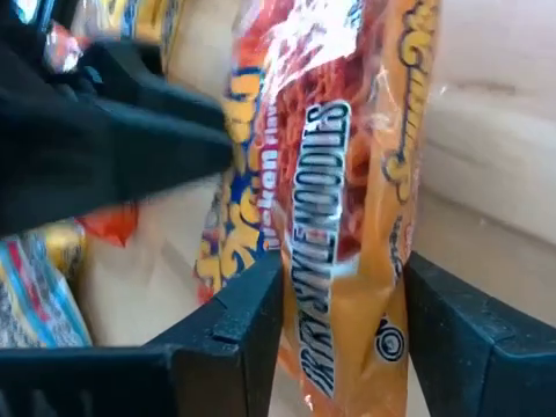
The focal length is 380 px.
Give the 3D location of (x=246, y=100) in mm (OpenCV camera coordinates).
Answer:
(-9, -32, 113)

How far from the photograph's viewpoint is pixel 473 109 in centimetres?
12.6

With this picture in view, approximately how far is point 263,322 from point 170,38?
0.25 metres

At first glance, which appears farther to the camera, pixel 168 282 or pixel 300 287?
pixel 168 282

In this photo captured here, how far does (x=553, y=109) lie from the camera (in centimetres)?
10.9

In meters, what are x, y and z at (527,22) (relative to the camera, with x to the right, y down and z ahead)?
(0.083, -0.062, 0.117)

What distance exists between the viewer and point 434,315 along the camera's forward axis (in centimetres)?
7.8

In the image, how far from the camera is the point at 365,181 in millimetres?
78

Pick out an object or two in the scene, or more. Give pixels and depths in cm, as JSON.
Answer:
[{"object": "yellow-orange packet", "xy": [343, 174], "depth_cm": 8.0}]

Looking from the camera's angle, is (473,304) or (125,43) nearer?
(473,304)

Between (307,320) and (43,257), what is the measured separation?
0.877 ft

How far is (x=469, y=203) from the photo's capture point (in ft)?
0.41

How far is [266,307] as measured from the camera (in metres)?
0.08

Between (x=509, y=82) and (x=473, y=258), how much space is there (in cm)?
6.0

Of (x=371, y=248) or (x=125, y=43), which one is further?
(x=125, y=43)

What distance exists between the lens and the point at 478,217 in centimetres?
12.1

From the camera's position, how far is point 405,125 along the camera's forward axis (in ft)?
0.25

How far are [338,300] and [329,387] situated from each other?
2.2 cm
